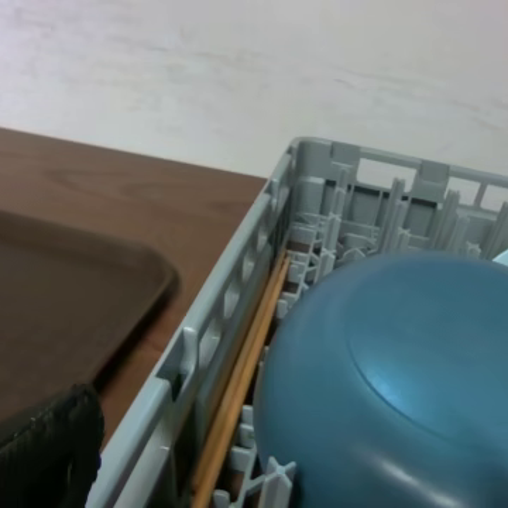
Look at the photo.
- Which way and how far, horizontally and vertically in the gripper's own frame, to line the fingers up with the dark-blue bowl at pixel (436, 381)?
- 1.9 in right / 2.1 in down.
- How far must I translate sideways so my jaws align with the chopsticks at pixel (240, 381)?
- 1.9 in left.
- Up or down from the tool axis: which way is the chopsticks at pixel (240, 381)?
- Down.
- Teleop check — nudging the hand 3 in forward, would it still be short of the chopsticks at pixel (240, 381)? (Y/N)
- Y.
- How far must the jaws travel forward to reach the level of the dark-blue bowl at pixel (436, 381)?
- 3.0 in.
